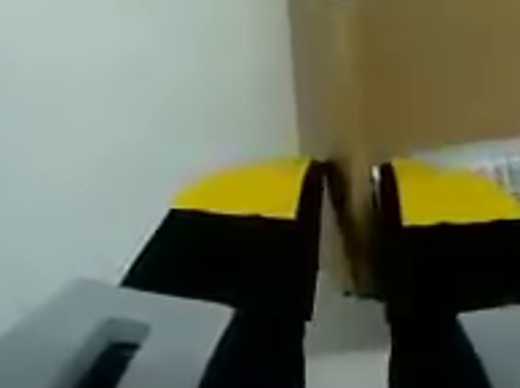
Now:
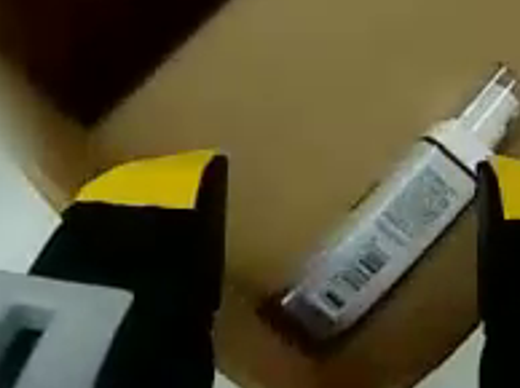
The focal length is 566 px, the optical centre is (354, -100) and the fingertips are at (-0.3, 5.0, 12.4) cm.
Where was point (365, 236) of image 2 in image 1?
[478, 169]
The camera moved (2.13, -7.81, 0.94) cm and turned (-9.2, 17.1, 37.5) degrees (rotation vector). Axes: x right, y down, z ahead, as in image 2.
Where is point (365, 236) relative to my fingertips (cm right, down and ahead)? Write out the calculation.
Match in image 1: (478, 169)
Lens distortion: too large to triangulate
Estimated depth ≈ 16.3 cm
Right of the camera ≈ 0.4 cm
Down from the camera ≈ 11.1 cm
Offset = (right, down, depth) − fingertips = (0.4, 11.1, 16.3) − (-0.3, 5.0, 12.4) = (0.7, 6.1, 3.9) cm
Between the fingers? no
